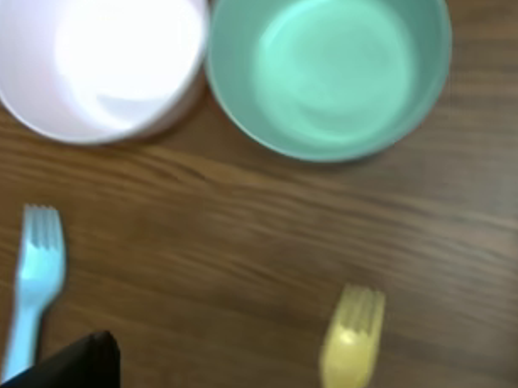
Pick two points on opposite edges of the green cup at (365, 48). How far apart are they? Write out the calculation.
Physical span ≈ 12.0 cm
Endpoints: (212, 30), (449, 58)
Span in the image = sqrt((449 - 212)^2 + (58 - 30)^2) = 239 px
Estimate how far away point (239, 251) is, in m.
0.303
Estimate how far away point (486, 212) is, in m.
0.295
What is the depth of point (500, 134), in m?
0.301
